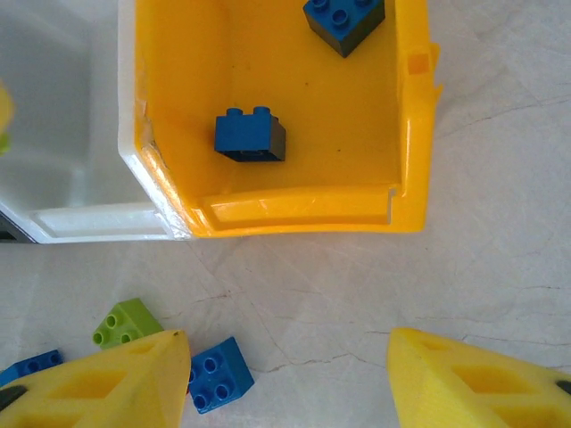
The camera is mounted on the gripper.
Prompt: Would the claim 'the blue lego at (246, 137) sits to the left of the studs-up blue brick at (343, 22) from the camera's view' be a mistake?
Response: no

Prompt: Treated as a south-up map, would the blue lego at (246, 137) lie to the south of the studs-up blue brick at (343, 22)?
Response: no

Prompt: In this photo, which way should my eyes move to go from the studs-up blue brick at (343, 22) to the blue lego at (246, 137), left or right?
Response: left

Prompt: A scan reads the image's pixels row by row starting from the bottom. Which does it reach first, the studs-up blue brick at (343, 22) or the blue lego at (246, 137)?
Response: the blue lego

